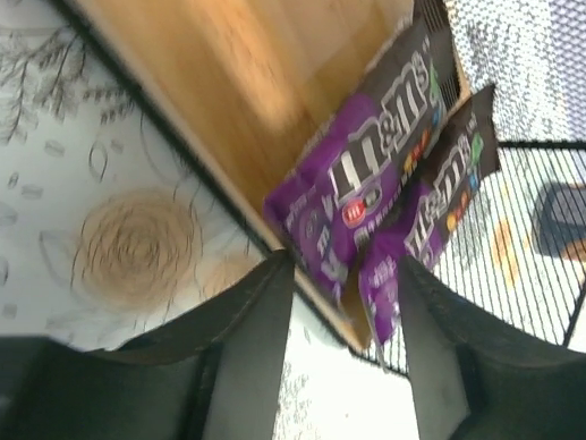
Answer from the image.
If you cropped inward from the right edge of this photo, which would be cut off first, the small purple packet at (464, 155) or the purple-brown packet at (330, 203)?
=> the small purple packet
Horizontally speaking, is the small purple packet at (464, 155) between the purple-brown packet at (330, 203) and the left edge of the image?
=> no
